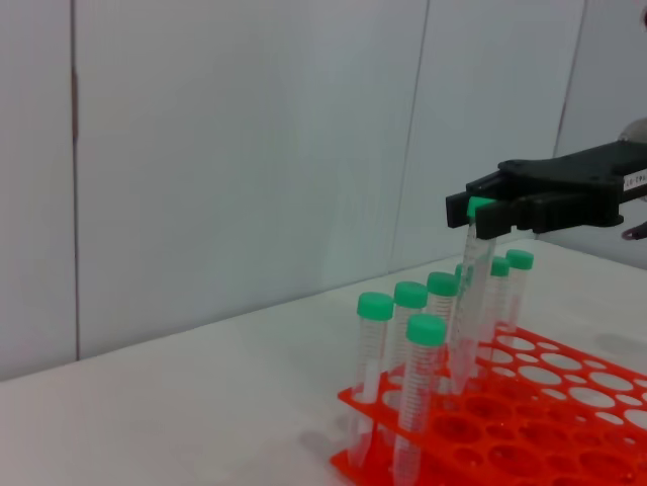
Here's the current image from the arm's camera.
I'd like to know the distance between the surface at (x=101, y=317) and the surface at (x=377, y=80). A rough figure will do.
about 14 inches
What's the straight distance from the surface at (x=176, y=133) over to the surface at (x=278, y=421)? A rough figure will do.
about 9 inches
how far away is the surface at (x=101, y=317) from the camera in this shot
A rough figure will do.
about 19 inches
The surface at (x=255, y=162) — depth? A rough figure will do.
about 22 inches
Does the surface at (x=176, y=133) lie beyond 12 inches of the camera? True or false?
true
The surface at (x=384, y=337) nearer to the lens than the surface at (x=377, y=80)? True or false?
true
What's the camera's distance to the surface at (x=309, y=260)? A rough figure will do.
about 25 inches
